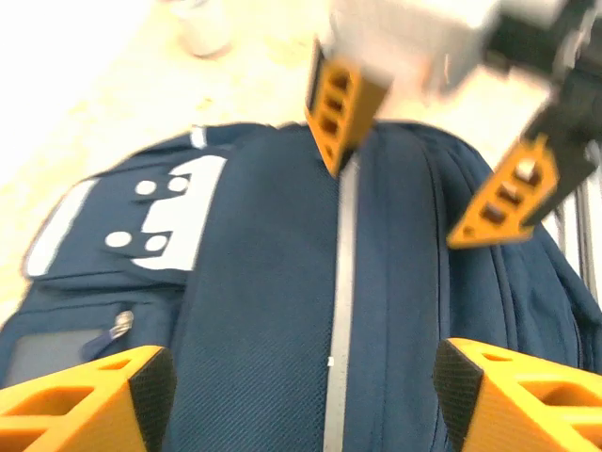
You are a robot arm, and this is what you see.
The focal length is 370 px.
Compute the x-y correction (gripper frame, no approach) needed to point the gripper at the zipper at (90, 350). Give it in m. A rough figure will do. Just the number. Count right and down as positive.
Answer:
[-0.15, 0.12]
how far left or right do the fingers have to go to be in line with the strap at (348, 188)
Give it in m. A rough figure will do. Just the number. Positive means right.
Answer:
0.03
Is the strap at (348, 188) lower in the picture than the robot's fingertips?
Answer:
no
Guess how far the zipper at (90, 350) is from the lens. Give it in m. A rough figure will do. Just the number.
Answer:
0.26
